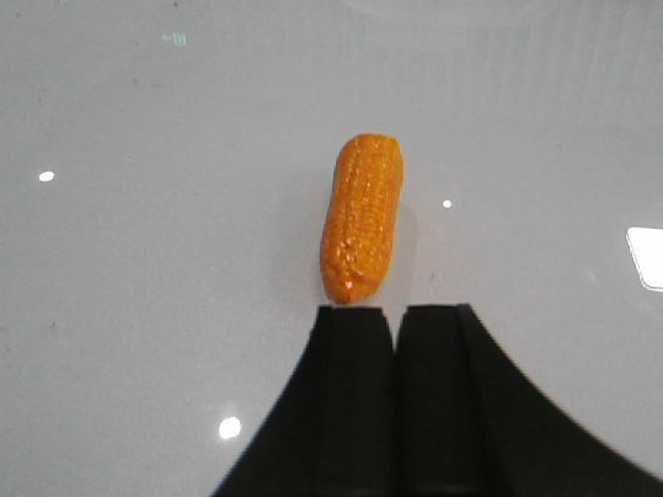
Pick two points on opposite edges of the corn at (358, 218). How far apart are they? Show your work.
True size: about 3.8 cm
Opposite edges: (328, 214), (393, 224)
Size in pixels = sqrt((393 - 328)^2 + (224 - 214)^2) = 66 px
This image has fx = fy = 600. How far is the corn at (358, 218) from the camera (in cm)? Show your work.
Depth = focal length * true size / size in pixels = 600 * 3.8 / 66 = 34.5 cm
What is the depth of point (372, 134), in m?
0.398
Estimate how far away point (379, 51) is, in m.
0.633
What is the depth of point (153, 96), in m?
0.525
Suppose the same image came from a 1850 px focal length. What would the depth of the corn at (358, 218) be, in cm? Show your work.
Depth = focal length * true size / size in pixels = 1850 * 3.8 / 66 = 106.5 cm
